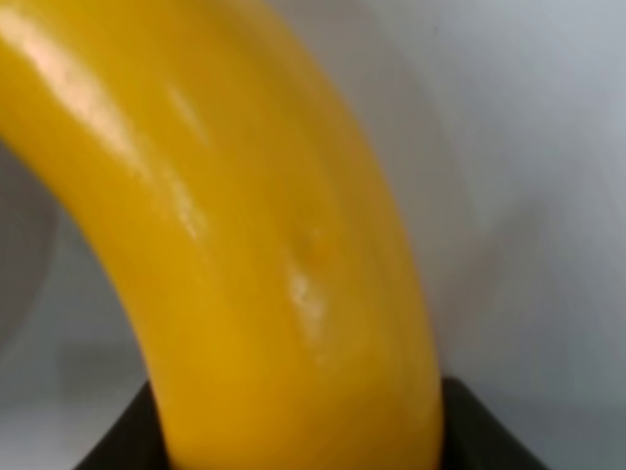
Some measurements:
[request] 5.1 centimetres — is the banana at column 253, row 222 closer than that to the camera?
1. No
2. Yes
[reply] 1
[request] Determine whether the surface at column 534, row 465 or the surface at column 3, row 177 is closer to the camera.
1. the surface at column 3, row 177
2. the surface at column 534, row 465
[reply] 2
[request] please estimate depth for the surface at column 414, row 340
1. 2.2 centimetres
2. 16.8 centimetres
3. 8.5 centimetres
4. 4.3 centimetres
[reply] 3
[request] What distance is the surface at column 323, row 148 from the camera at?
1. 7.9 centimetres
2. 5.6 centimetres
[reply] 1
[request] depth of the surface at column 603, row 392
1. 11.5 centimetres
2. 5.7 centimetres
[reply] 1
[request] Find the depth of the surface at column 239, row 397.
1. 14.3 centimetres
2. 8.0 centimetres
[reply] 2
[request] How far apart, point to point, are the surface at column 534, row 465 and the surface at column 196, row 185?
1. 1.8 centimetres
2. 2.9 centimetres
3. 4.6 centimetres
[reply] 3
[request] distance camera the surface at column 196, row 185
1. 7.4 centimetres
2. 3.9 centimetres
3. 14.0 centimetres
4. 26.4 centimetres
[reply] 1
